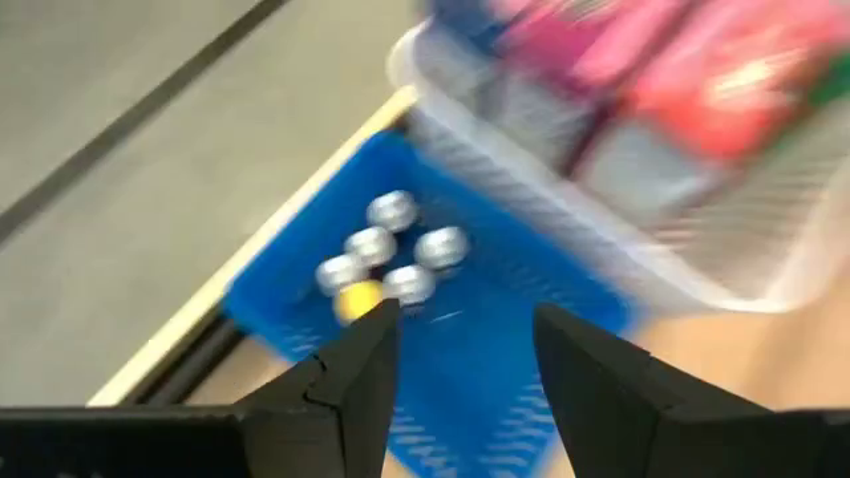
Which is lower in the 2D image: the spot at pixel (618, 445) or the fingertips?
The spot at pixel (618, 445).
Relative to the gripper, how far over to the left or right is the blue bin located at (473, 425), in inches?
Right: 0.5 inches.
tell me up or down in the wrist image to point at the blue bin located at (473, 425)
Down.
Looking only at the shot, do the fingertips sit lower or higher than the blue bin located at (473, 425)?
Higher.
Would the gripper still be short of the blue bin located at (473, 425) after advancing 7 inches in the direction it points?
No.
